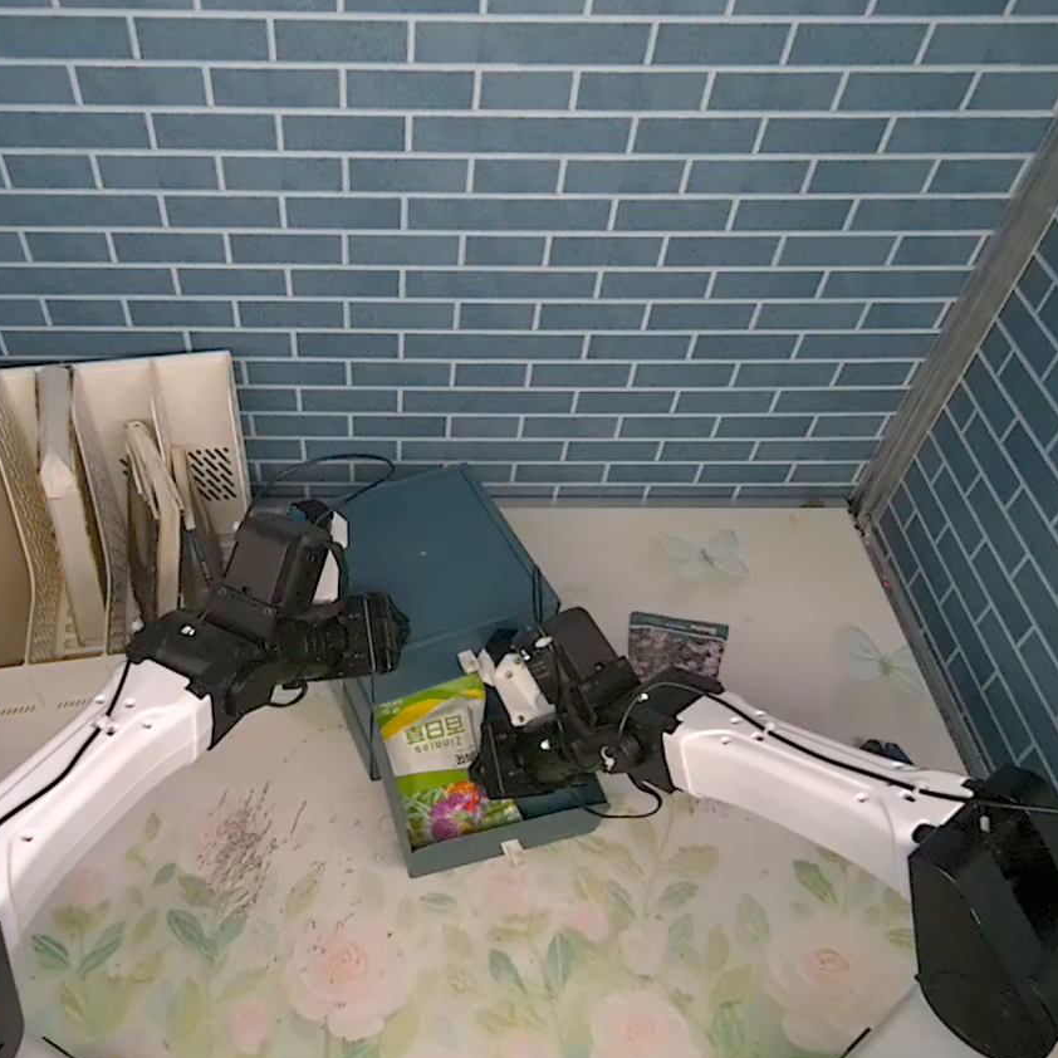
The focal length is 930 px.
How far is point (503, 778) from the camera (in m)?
0.779
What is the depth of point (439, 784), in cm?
87.6
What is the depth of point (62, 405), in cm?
95.1
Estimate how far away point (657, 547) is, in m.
1.204
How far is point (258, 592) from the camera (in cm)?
62.9
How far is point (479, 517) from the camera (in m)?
0.926
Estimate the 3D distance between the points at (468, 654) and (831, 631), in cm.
53.3
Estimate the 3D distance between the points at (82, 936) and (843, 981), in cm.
71.0
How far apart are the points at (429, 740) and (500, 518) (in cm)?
23.0
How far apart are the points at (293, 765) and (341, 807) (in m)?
0.072
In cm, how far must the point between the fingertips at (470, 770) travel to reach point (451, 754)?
2.4
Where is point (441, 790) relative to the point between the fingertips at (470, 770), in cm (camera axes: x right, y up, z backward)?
-2.8, -1.8, 0.6
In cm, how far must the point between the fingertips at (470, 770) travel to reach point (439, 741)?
4.1
